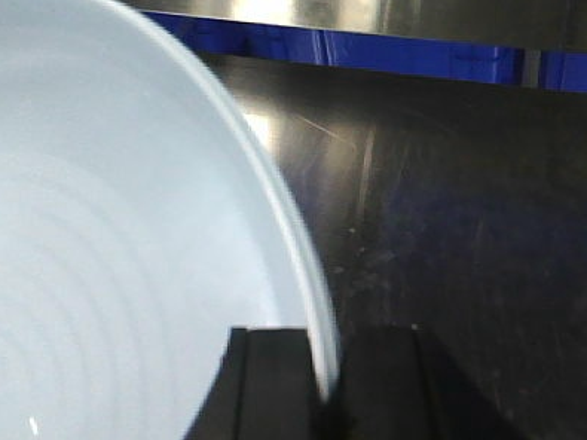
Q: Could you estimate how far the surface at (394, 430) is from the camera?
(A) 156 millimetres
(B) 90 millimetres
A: B
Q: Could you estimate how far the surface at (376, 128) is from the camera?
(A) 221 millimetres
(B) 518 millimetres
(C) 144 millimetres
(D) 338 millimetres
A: B
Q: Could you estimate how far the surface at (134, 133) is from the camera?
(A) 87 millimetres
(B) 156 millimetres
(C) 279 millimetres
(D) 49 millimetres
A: B
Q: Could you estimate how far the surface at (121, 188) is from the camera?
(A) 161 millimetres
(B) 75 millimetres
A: A
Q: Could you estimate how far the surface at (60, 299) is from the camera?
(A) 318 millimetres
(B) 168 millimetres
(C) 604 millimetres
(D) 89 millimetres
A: B
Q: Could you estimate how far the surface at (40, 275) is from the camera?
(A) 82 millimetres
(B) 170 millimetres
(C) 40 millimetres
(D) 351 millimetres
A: B
